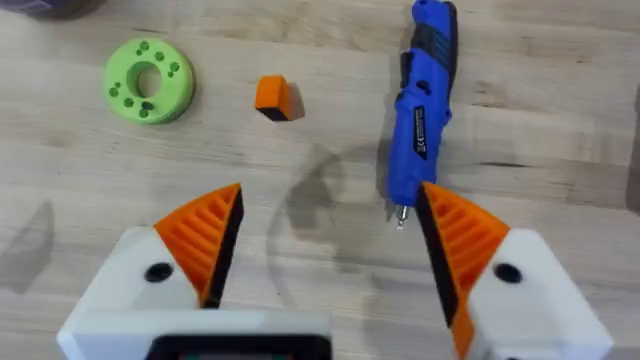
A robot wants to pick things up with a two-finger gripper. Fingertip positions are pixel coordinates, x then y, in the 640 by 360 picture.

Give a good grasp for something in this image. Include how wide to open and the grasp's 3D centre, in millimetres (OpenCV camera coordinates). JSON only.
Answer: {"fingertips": [[248, 96], [294, 95]], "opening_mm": 42, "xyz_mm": [-48, -72, 335]}

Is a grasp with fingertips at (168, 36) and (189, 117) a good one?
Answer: Yes

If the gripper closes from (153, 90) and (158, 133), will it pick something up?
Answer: Yes

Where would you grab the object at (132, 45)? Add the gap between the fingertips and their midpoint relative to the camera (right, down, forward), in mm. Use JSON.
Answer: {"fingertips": [[154, 82], [174, 38]], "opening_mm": 52, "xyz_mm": [-171, -123, 391]}

